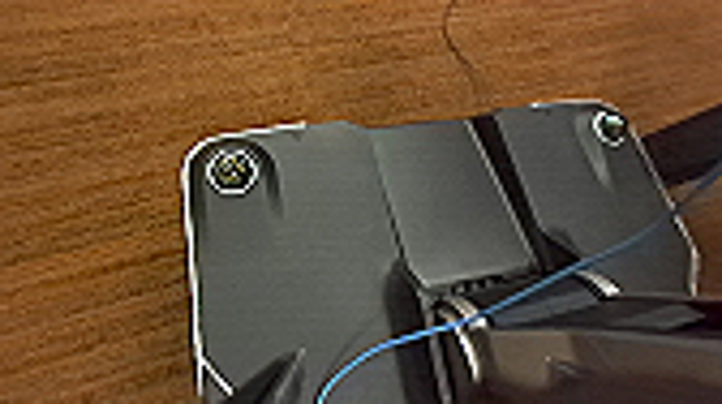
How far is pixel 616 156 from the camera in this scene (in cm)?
57.6

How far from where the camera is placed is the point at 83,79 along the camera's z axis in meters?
0.710

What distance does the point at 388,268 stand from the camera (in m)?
0.436

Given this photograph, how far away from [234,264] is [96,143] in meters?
0.471

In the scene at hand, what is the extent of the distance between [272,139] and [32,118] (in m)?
0.521

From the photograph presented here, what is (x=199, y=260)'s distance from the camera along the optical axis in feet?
1.340

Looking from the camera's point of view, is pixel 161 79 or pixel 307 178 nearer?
pixel 307 178

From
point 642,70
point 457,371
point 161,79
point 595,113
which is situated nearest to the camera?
point 457,371

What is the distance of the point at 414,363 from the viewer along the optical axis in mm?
398

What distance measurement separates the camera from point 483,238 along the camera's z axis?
0.509m

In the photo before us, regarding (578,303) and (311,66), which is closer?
(578,303)

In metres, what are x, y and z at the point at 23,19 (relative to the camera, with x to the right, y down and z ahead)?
(-0.619, -0.337, 0.714)

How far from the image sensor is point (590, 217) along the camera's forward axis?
1.737 feet

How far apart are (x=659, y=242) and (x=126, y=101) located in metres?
0.903

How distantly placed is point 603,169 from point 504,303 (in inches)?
13.69

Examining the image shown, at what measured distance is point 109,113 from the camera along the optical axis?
2.330 ft

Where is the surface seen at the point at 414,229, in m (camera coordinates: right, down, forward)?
(0.068, 0.035, 0.495)

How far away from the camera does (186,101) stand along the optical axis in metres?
0.745

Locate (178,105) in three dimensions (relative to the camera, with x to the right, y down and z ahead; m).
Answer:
(-0.345, -0.184, 0.738)

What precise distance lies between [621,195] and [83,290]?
2.757 feet

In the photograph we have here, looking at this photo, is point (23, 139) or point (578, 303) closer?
point (578, 303)

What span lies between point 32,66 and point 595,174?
3.142ft

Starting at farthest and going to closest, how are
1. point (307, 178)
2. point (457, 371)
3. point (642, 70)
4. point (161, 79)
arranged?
point (642, 70), point (161, 79), point (307, 178), point (457, 371)
